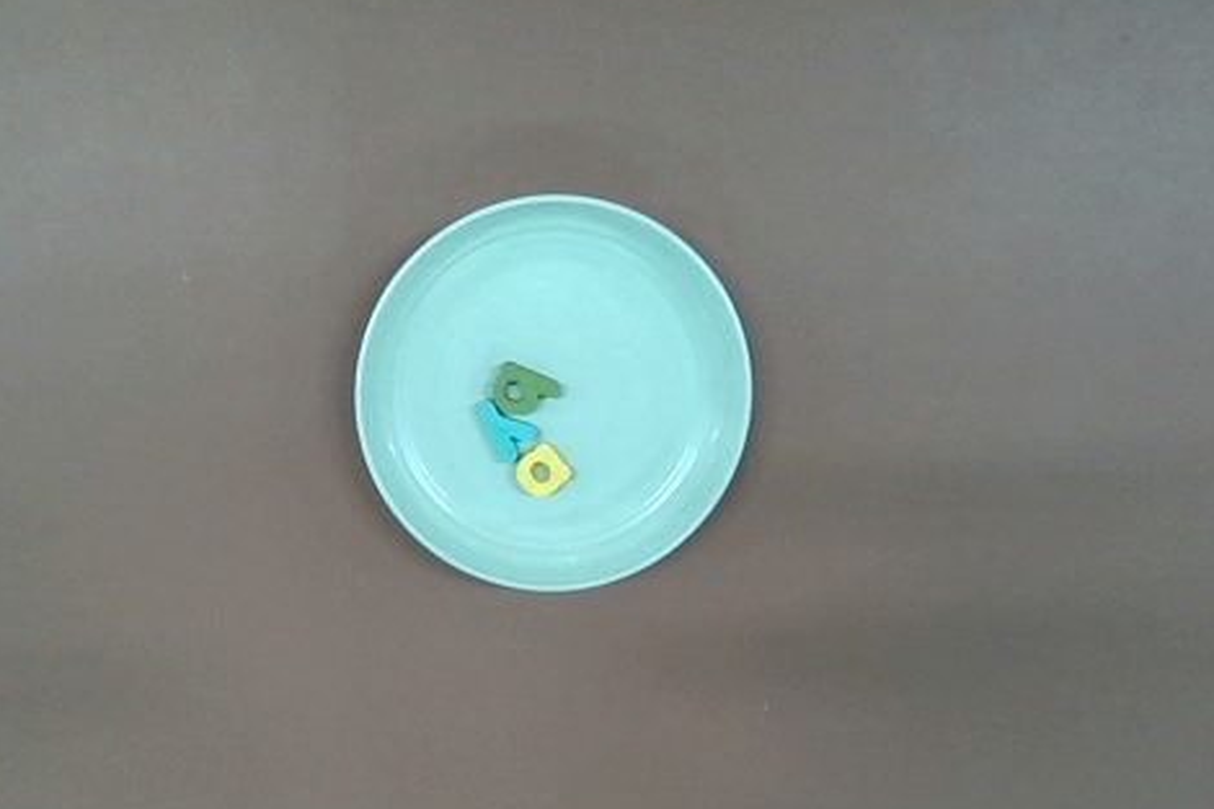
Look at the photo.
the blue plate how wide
Measured across, the blue plate comes to 7.8 in.
